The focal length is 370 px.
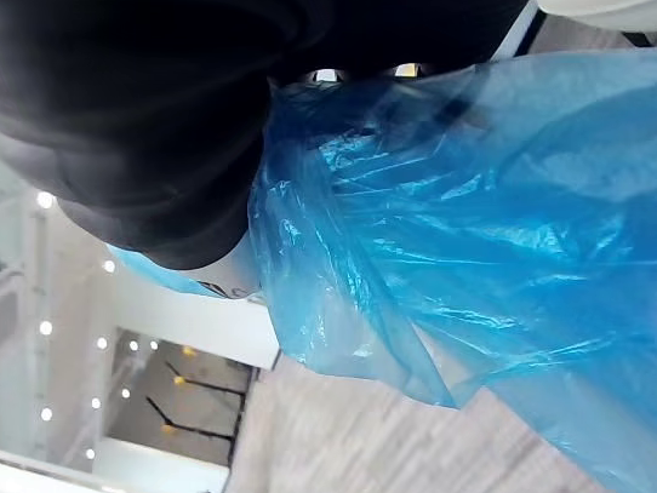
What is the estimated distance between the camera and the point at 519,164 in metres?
0.088

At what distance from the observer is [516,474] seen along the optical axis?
0.899 meters

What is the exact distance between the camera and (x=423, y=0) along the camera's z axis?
0.084m

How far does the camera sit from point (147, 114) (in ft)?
0.288

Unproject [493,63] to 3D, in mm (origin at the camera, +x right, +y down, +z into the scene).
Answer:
(38, -42, 89)

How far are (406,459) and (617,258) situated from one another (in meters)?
1.428

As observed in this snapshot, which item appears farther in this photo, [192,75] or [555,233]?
[555,233]

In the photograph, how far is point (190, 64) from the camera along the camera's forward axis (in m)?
0.064

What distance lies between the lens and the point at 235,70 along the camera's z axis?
2.59 inches

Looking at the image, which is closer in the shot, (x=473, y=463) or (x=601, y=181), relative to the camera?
(x=601, y=181)

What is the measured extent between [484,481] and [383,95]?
1155 mm

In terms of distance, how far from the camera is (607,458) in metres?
0.108

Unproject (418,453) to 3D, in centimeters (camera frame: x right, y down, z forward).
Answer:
(29.9, 69.3, 124.7)

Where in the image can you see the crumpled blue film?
[487,251]

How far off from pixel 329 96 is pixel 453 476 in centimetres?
124.4

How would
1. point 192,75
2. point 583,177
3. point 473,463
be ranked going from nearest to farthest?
point 192,75, point 583,177, point 473,463

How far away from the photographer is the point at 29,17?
0.096m

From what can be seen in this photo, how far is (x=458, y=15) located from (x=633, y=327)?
0.288ft
